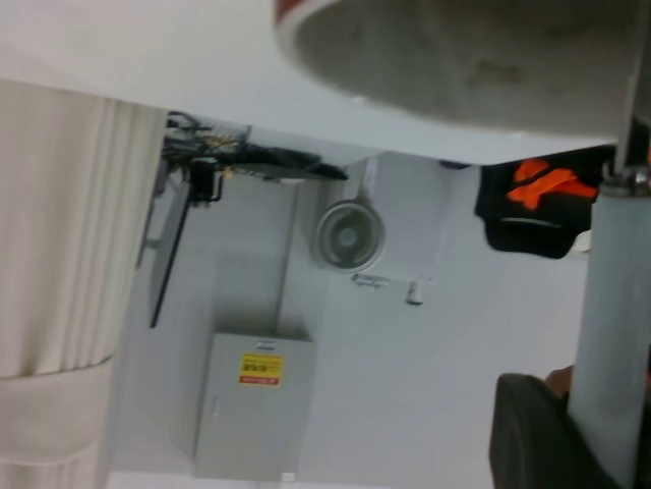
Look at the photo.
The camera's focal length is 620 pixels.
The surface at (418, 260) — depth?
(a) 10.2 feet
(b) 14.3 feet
a
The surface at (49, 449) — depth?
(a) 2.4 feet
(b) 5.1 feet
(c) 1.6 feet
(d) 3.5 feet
a
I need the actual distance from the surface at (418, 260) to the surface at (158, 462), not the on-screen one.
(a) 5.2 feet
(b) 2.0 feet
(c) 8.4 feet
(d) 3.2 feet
a
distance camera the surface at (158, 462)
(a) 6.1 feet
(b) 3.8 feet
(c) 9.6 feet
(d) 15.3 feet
c
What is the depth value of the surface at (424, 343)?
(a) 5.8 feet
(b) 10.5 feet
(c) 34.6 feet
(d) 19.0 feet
b
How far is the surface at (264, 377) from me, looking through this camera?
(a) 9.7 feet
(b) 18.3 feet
a
